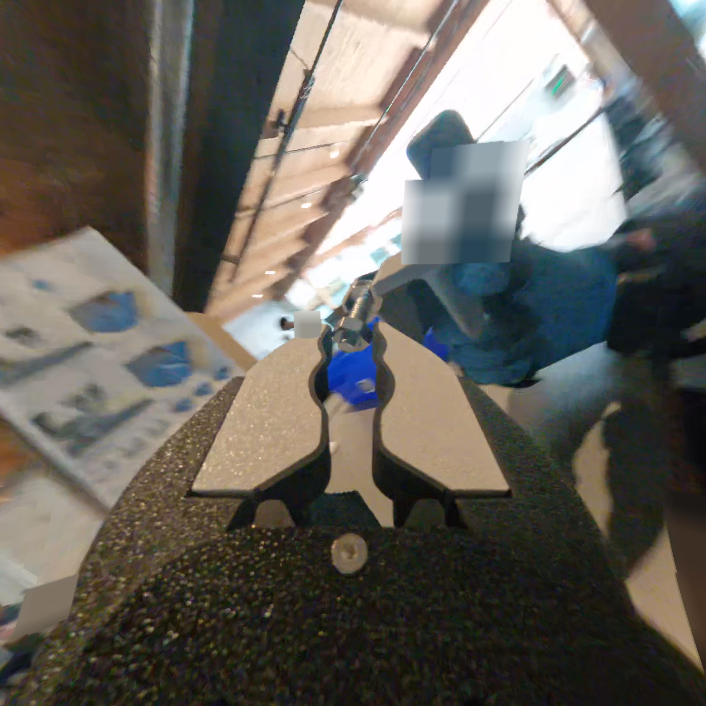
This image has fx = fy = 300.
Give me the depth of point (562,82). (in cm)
466.1 cm
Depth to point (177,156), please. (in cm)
224.9 cm
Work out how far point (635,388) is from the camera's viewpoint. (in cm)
17.9 cm
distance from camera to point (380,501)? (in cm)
28.1 cm
